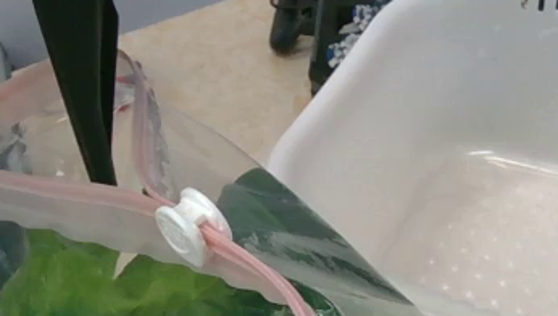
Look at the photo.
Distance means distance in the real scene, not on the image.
range the spot at pixel 462,274 to the spot at pixel 384,133: 11.5cm
the spot at pixel 462,274 depth (from camera): 48.4cm
the spot at pixel 200,266-to-spot at pixel 429,74 depth gap: 36.4cm
dist the spot at pixel 87,276 to the spot at pixel 79,250: 0.7cm
farther one between the spot at pixel 384,133 and the spot at pixel 79,250: the spot at pixel 384,133
viewer distance to the spot at pixel 87,276: 18.0cm
